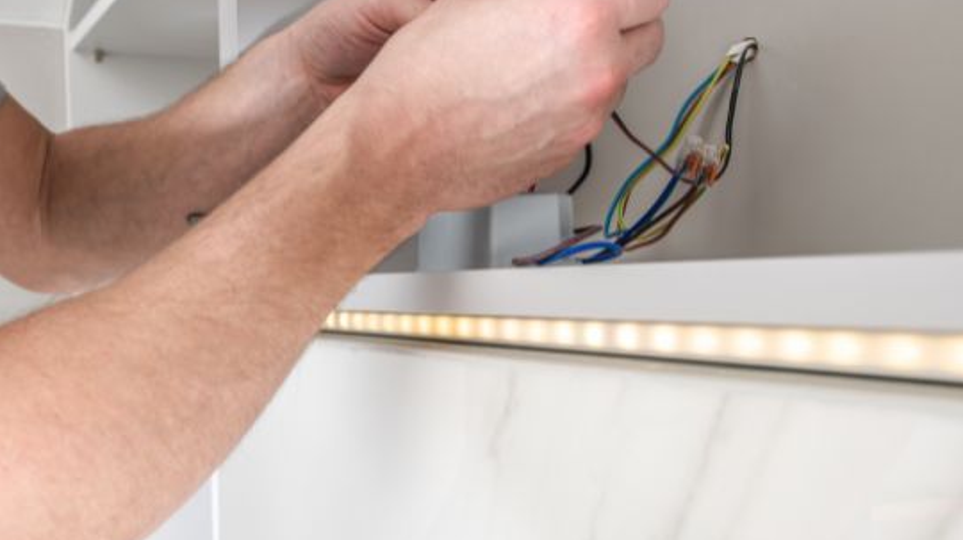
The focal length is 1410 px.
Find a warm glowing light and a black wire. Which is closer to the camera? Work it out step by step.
Warm glowing light: at (719, 343), depth ≈ 62.6 cm
Black wire: at (735, 104), depth ≈ 94.7 cm
Depths: 62.6 < 94.7
Closer to the camera: warm glowing light
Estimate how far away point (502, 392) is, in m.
0.746
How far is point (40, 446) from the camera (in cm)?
64.6
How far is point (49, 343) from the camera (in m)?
0.668
